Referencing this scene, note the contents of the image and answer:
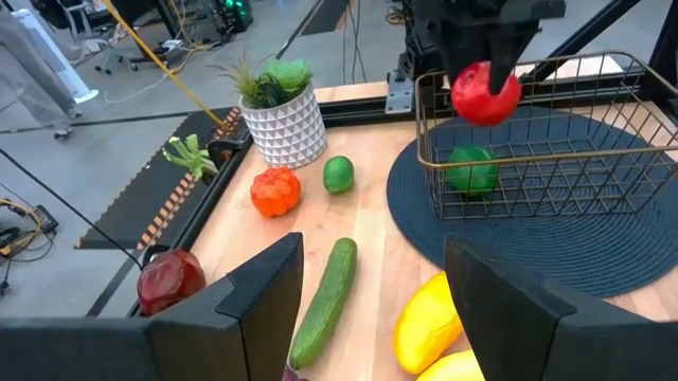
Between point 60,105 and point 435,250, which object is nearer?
point 435,250

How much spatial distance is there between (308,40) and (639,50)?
290.8 centimetres

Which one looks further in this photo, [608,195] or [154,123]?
[154,123]

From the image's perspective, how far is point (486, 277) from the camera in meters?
0.080

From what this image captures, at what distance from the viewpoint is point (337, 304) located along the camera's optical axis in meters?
0.378

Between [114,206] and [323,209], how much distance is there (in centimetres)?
211.5

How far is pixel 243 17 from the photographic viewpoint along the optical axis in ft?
14.987

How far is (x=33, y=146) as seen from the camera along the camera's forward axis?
10.393 feet

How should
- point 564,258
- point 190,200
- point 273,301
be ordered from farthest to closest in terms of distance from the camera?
point 190,200 → point 564,258 → point 273,301

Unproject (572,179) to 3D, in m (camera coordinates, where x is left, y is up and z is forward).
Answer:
(-0.320, 0.020, 0.472)

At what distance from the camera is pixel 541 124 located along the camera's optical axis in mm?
570

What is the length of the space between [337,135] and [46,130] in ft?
13.328

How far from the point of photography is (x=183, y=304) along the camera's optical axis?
6.4 centimetres

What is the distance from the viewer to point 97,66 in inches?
184.36

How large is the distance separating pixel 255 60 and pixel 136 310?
366.4cm

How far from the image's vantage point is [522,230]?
1.407 feet

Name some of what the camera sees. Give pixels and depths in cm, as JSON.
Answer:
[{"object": "cucumber", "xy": [323, 302], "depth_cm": 37.6}]

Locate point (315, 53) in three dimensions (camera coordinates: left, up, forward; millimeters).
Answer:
(271, 1435, 3500)
